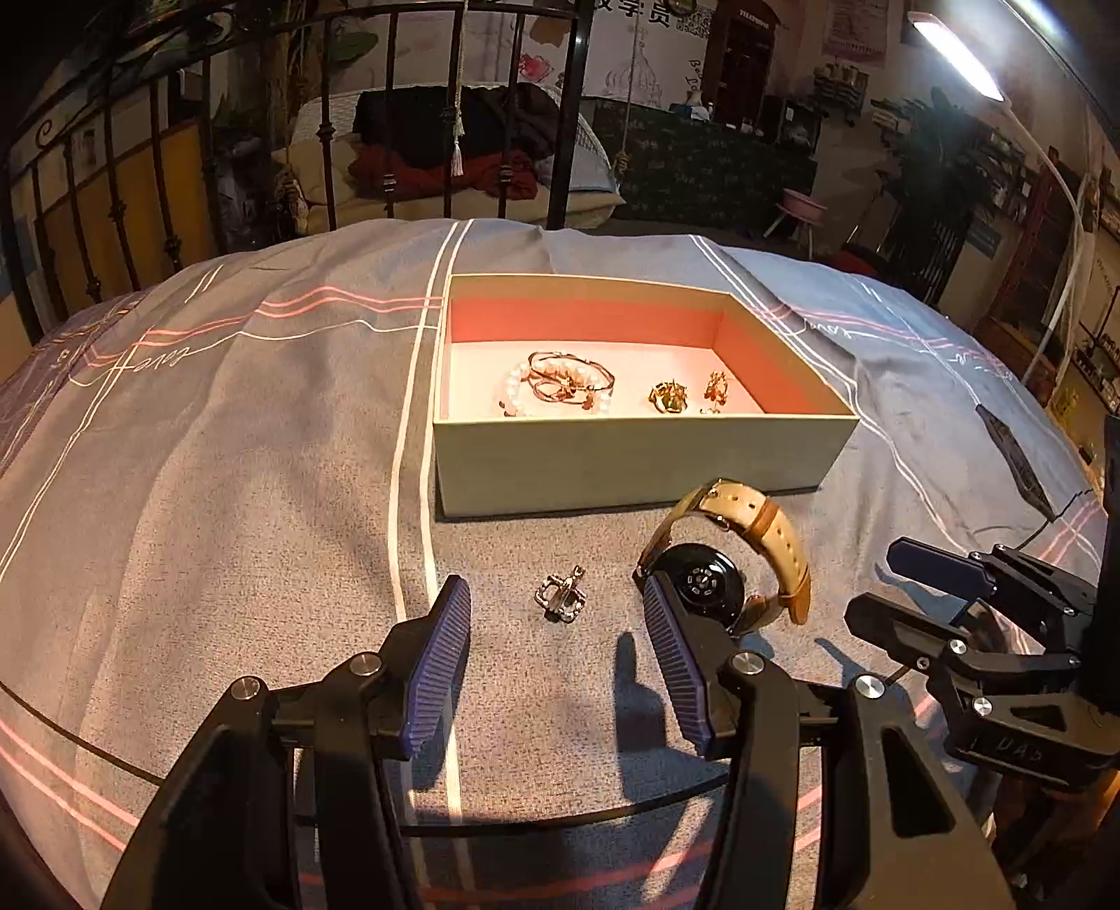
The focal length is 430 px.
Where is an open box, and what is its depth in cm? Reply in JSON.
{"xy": [631, 463], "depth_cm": 16.7}
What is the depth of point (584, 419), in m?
0.147
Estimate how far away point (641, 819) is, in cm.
9.3
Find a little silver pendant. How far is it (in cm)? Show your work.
Position in the image: (561, 597)
Endpoints: (534, 595), (584, 594)
Apparent size = sqrt((584 - 534)^2 + (595 - 594)^2) = 50 px
Real size ≈ 1.8 cm
Distance from the camera = focal length * real size / apparent size = 430 * 1.8 / 50 = 15.5 cm
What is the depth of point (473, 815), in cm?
9.0
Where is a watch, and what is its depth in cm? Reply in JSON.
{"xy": [729, 561], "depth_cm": 16.2}
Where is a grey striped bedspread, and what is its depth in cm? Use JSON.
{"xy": [211, 526], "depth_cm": 14.4}
